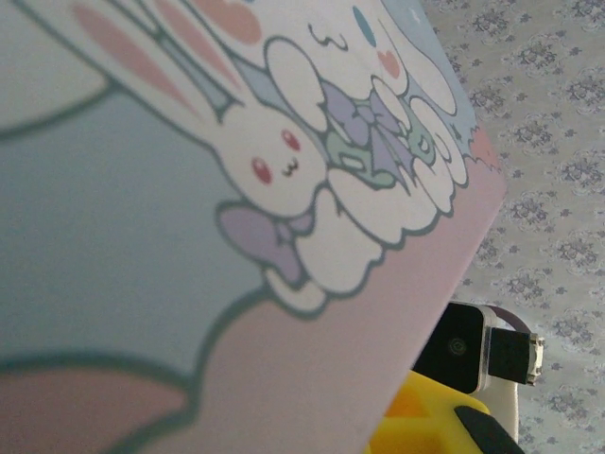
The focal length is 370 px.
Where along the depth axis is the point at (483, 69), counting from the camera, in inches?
Approximately 22.4 inches.
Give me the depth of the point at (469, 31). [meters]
Close to 0.573 meters.
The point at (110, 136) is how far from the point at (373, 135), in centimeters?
The distance is about 4.9 centimeters.
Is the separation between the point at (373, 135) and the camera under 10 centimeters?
Yes.
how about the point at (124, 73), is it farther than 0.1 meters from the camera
No.
